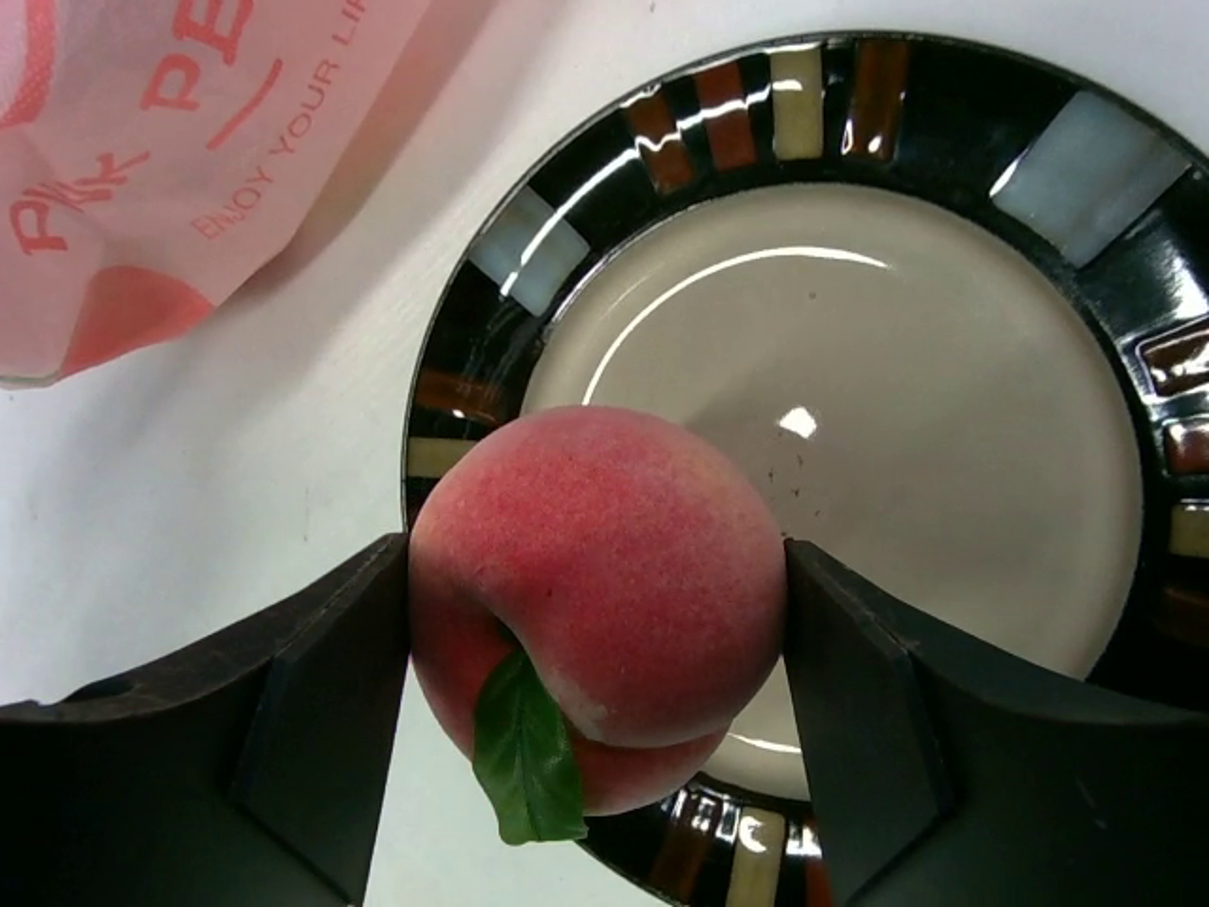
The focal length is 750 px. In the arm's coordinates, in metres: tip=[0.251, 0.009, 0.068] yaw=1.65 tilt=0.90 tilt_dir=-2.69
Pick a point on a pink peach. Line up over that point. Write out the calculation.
Pink peach: at (603, 603)
Where the gripper would land: (598, 554)
Error right in the image ≈ 0.016 m
Error up in the image ≈ -0.001 m
Image right, in the arm's axes = (cos(yaw), sin(yaw)) = (cos(1.65), sin(1.65)) = (-0.079, 0.997)
Image up, in the arm's axes = (-sin(yaw), cos(yaw)) = (-0.997, -0.079)
Move = error right × image right + error up × image up = 0.016 × (-0.079, 0.997) + (-0.001) × (-0.997, -0.079) = (0.000, 0.016) m
Target = tip + move = (0.251, 0.009) + (0.000, 0.016) = (0.251, 0.025) m
Distance to move = √(0.000² + 0.016²) = 0.016 m
Lined up before moving (within 0.02 m)? 0.016 < 0.02, so yes
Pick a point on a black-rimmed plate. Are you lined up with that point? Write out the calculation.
Black-rimmed plate: at (1113, 248)
Where the gripper would land: (598, 554)
Error right in the image ≈ 0.095 m
Error up in the image ≈ 0.063 m
Image right, in the arm's axes = (cos(yaw), sin(yaw)) = (cos(1.65), sin(1.65)) = (-0.079, 0.997)
Image up, in the arm's axes = (-sin(yaw), cos(yaw)) = (-0.997, -0.079)
Move = error right × image right + error up × image up = 0.095 × (-0.079, 0.997) + 0.063 × (-0.997, -0.079) = (-0.070, 0.090) m
Target = tip + move = (0.251, 0.009) + (-0.070, 0.090) = (0.181, 0.099) m
Distance to move = √((-0.070)² + 0.090²) = 0.114 m
Lined up (within 0.02 m)? 0.114 ≥ 0.02, so no
